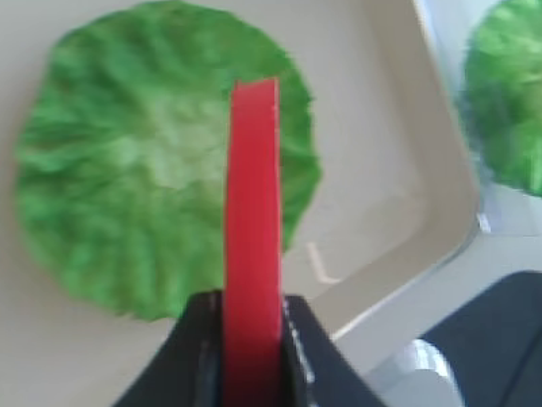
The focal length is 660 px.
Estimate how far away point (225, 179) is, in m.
0.252
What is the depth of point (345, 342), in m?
0.302
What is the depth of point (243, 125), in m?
0.111
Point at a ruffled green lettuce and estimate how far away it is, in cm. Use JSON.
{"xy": [123, 144], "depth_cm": 23.7}
